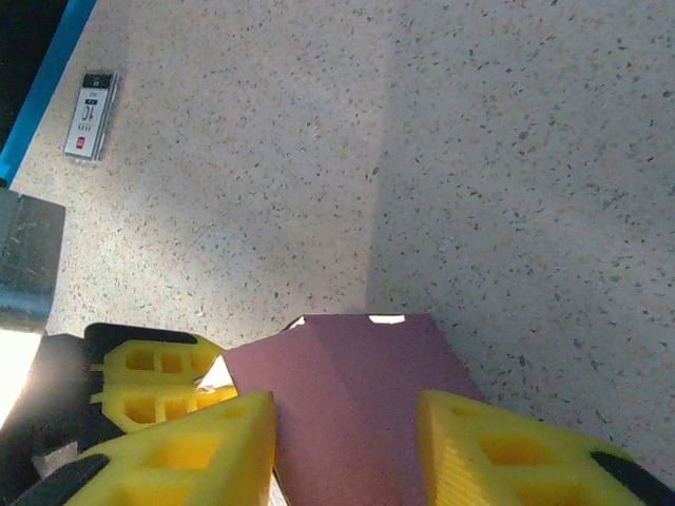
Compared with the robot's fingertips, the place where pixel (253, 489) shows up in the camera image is lower.
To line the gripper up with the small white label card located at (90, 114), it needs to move 24 cm to the left.
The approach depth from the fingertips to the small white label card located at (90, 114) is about 34 cm.
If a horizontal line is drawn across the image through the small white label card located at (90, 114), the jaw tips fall below it.
